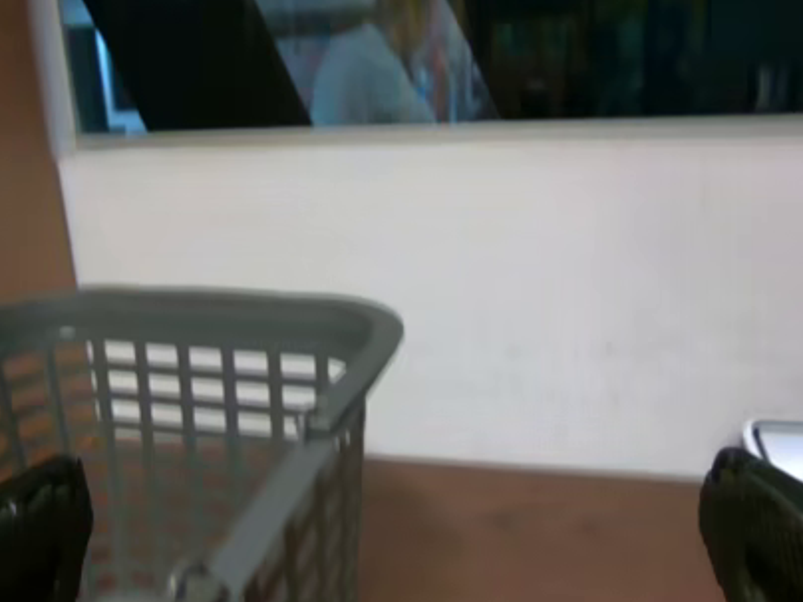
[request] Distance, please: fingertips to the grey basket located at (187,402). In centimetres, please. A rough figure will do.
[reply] 40 cm
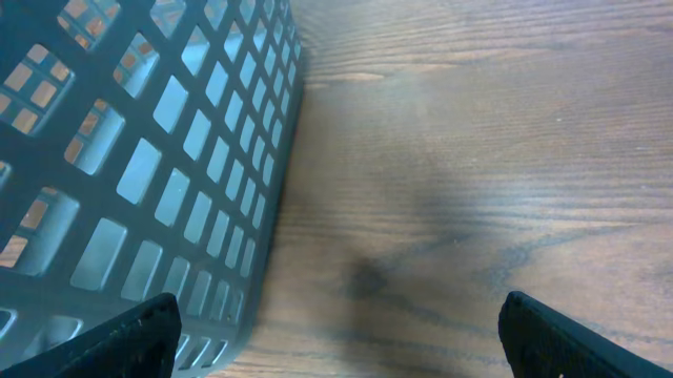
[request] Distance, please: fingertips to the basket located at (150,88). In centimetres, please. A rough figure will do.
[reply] 11 cm
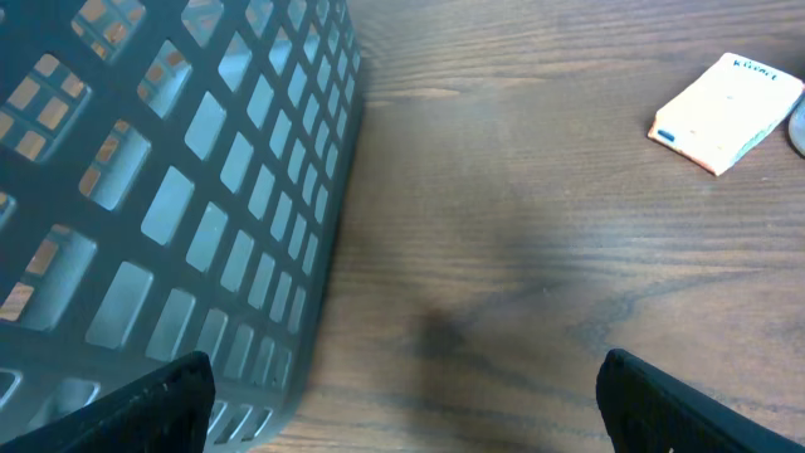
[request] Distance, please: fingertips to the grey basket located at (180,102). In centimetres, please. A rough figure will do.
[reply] 11 cm
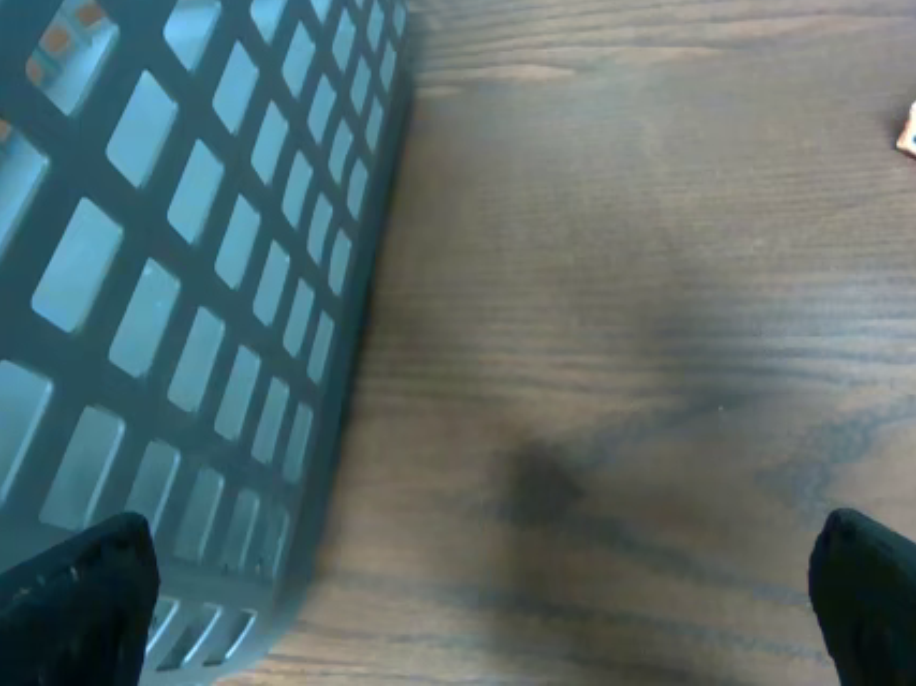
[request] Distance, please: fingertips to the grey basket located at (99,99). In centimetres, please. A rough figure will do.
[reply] 11 cm
